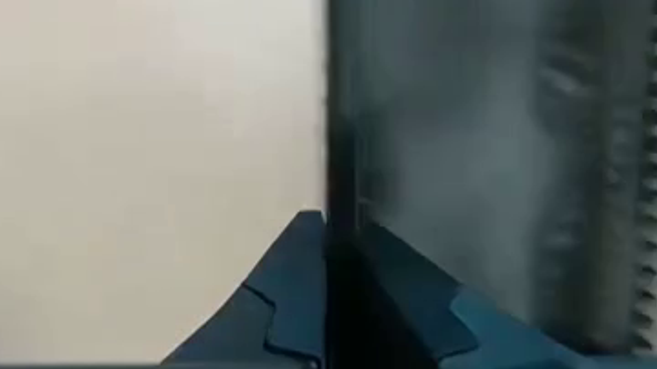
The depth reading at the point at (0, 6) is 22 centimeters.
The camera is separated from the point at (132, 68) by 23 centimeters.
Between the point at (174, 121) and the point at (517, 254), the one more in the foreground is the point at (517, 254).
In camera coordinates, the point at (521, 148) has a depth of 18 centimeters.
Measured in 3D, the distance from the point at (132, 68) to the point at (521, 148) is 14 centimeters.
